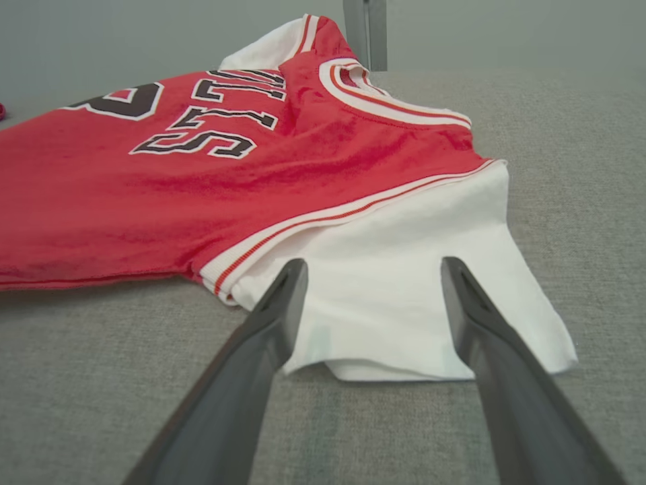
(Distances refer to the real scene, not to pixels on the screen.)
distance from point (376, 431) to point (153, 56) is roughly 0.83 meters
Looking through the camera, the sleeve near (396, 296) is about 0.14 meters away.
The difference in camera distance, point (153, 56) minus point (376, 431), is 0.59 meters.
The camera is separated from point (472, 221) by 0.16 meters.
